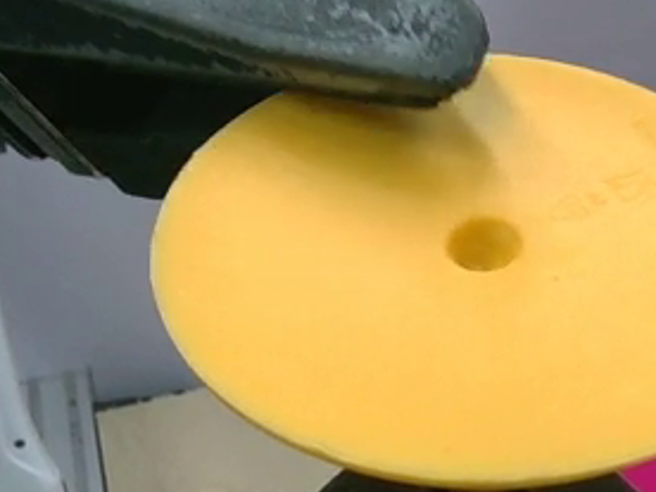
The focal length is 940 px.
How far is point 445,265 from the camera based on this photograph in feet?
0.331

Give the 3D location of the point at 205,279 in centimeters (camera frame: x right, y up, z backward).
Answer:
(-1.2, -0.4, -10.1)

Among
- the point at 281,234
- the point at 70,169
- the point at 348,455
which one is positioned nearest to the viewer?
the point at 348,455

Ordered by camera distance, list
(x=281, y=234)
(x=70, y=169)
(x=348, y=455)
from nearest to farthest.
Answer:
1. (x=348, y=455)
2. (x=281, y=234)
3. (x=70, y=169)

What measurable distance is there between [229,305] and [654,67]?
0.879m

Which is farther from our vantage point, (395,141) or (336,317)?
(395,141)

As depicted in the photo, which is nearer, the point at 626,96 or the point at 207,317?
the point at 207,317

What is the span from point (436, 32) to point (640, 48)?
82.7 centimetres

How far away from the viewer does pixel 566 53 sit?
2.816 feet

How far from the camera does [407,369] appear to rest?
0.090 metres

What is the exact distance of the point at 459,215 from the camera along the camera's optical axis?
107 mm

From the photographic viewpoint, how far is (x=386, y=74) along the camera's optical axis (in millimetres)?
117

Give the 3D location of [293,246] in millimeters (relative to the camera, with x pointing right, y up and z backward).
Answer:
(-3, 0, -105)

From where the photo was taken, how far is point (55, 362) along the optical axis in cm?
87.5

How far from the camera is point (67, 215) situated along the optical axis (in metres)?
0.804

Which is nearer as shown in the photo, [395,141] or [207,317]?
[207,317]

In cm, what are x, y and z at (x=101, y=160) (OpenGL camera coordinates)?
(-3.8, 1.5, -17.1)

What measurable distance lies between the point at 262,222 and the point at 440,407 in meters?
0.034

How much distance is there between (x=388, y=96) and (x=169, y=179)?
0.059 meters

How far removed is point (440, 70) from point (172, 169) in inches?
2.53

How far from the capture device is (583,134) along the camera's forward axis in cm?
11.7

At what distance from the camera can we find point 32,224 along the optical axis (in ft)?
2.627

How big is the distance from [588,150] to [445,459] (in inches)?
1.96
